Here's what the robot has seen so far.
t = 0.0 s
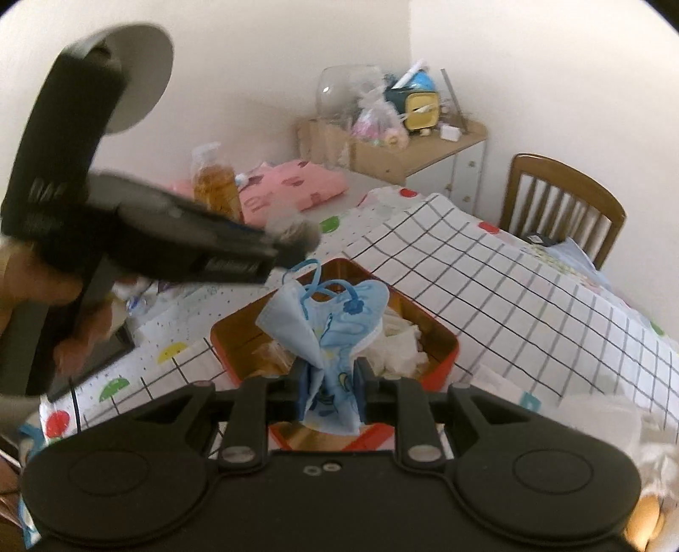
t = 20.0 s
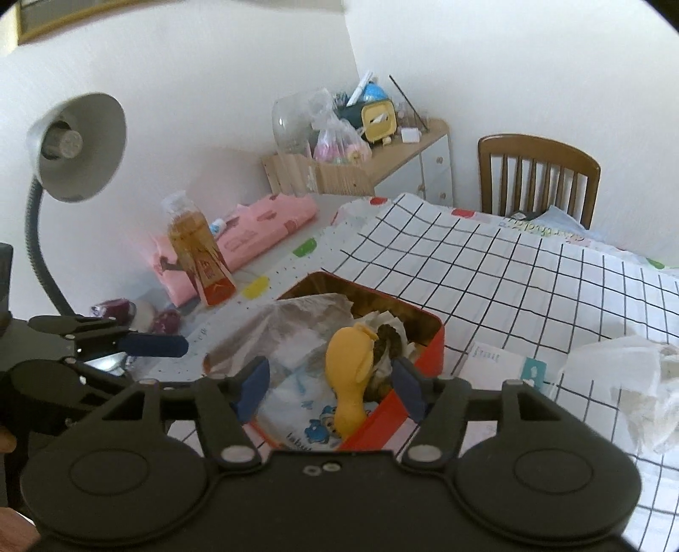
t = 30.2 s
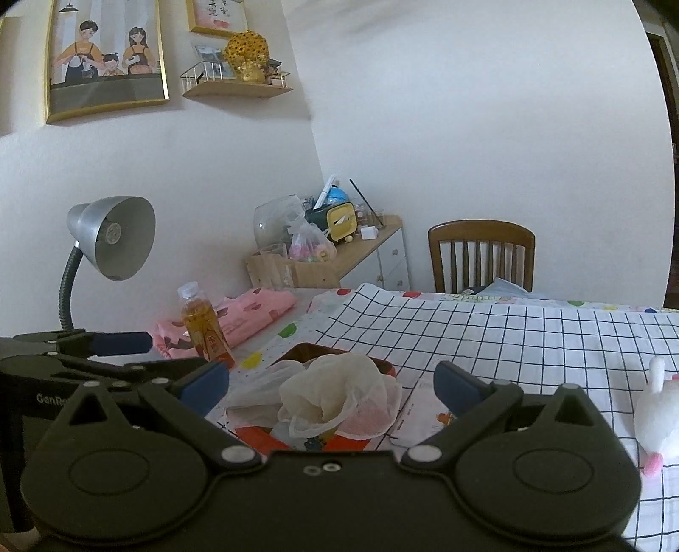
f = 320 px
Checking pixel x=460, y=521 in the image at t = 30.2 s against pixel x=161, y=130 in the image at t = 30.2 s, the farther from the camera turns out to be pixel x=161, y=130 in the image at t = 30.2 s.
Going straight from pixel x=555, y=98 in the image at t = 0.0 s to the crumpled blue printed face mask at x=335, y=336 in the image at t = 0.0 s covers 1.10 meters.
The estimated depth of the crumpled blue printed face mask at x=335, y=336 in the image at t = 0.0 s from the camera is 0.14 meters.
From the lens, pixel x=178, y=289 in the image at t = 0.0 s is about 0.43 meters away.
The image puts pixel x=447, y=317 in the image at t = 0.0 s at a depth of 0.37 meters.
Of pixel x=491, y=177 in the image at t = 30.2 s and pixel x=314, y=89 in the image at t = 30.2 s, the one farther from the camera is pixel x=314, y=89 in the image at t = 30.2 s.
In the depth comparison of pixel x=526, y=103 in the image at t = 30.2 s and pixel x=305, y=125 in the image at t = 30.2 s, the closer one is pixel x=526, y=103 in the image at t = 30.2 s.
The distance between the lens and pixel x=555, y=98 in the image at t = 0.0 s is 0.69 meters.
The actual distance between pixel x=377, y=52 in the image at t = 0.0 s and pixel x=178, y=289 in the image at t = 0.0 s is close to 0.97 meters.
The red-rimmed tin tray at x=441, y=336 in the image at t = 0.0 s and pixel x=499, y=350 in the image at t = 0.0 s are 0.10 meters apart.
